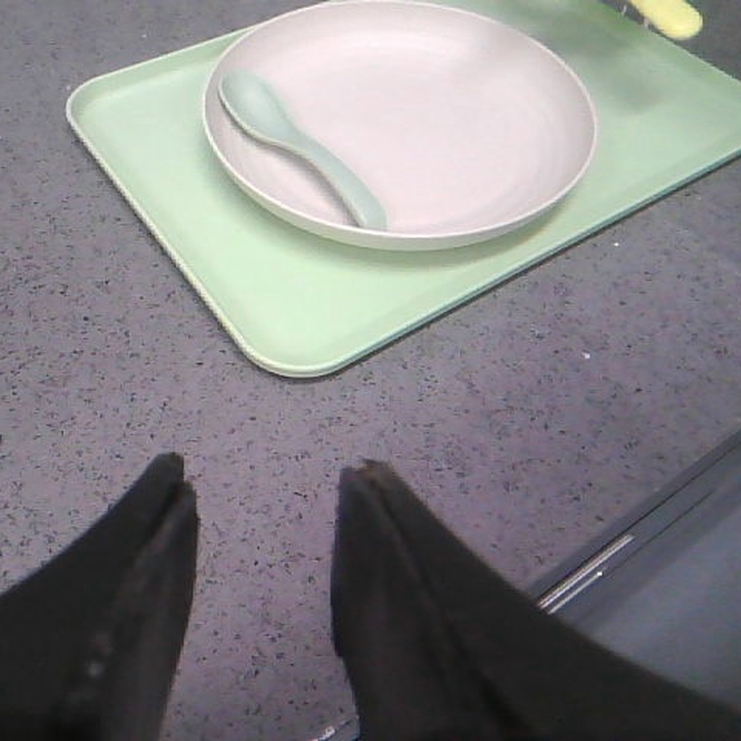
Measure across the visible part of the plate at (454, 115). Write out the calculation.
Real span ~ 21.9 cm
Edge pixels: (204, 125), (596, 125)
Span in the image = 596 - 204 = 392 px
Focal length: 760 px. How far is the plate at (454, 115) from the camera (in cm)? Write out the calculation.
Depth = focal length * real span / span in the image = 760 * 21.9 / 392 = 42.5 cm
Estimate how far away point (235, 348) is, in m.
0.363
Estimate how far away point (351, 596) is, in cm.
11.1
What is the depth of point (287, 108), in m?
0.473
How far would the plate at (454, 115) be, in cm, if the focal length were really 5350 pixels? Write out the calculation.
Depth = focal length * real span / span in the image = 5350 * 21.9 / 392 = 298.9 cm
